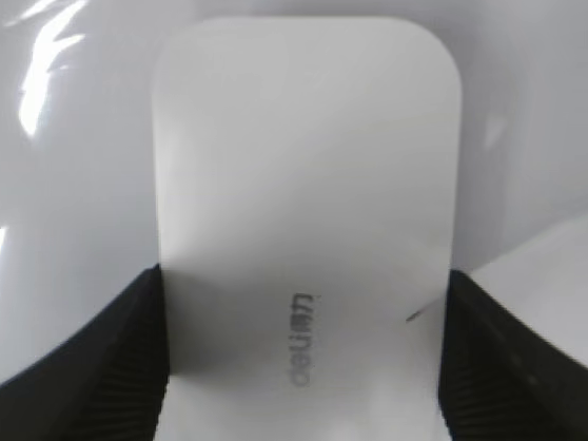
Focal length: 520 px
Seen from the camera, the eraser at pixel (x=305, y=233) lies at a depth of 0.108 m.
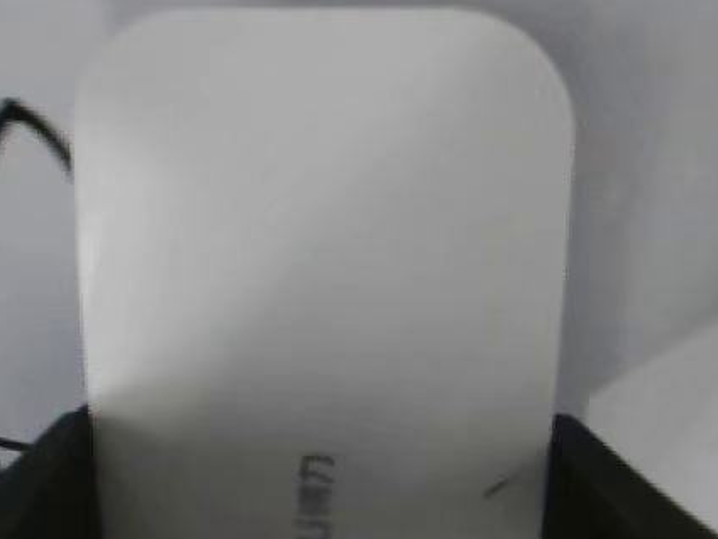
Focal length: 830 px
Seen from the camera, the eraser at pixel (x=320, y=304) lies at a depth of 0.105 m.
